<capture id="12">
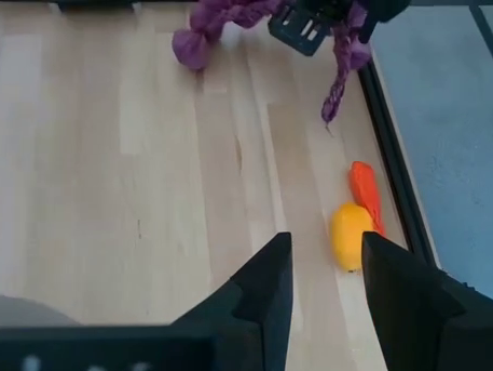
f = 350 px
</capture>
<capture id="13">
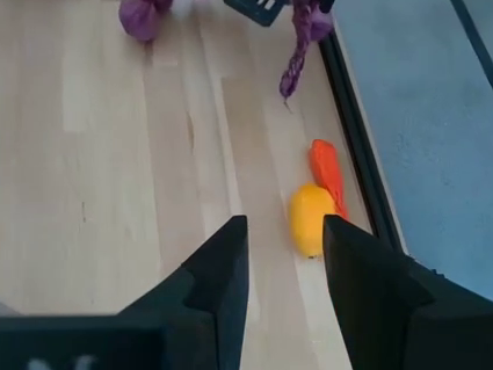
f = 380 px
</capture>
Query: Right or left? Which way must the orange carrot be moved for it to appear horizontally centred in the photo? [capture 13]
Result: Left
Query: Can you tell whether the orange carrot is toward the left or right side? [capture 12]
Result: Right
